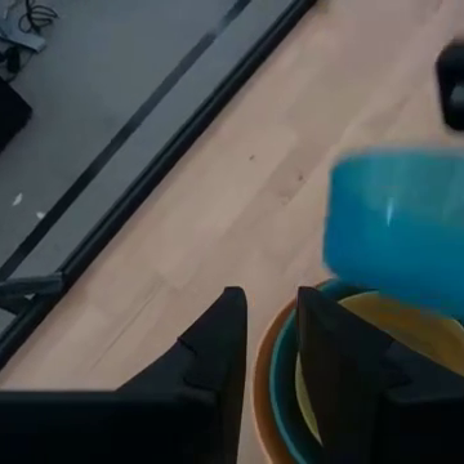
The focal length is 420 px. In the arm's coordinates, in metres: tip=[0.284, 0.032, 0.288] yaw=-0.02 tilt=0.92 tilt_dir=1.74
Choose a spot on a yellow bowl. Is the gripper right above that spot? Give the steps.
Yellow bowl: at (433, 335)
Where the gripper would land: (337, 434)
Offset right in the picture ≈ 0.079 m
Offset up in the picture ≈ 0.054 m
Picture right, in the arm's axes = (cos(yaw), sin(yaw)) = (cos(-0.02), sin(-0.02)) = (1.000, -0.020)
Picture up, in the arm's axes = (-sin(yaw), cos(yaw)) = (0.020, 1.000)
Move = offset right · picture right + offset up · picture up = 0.079 · (1.000, -0.020) + 0.054 · (0.020, 1.000) = (0.080, 0.052) m
Goal = tip + move = (0.284, 0.032) + (0.080, 0.052) = (0.364, 0.084) m
Length of the move = √(0.080² + 0.052²) = 0.095 m
Lined up (within 0.02 m)? 0.095 ≥ 0.02, so no
